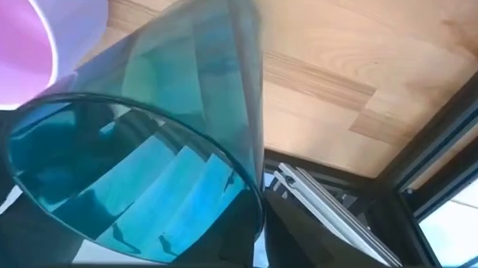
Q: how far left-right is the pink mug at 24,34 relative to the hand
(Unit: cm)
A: 15.9 cm to the left, approximately.
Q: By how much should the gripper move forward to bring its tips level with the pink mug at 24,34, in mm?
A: Something like 124 mm.
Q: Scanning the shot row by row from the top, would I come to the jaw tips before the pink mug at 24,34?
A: No.
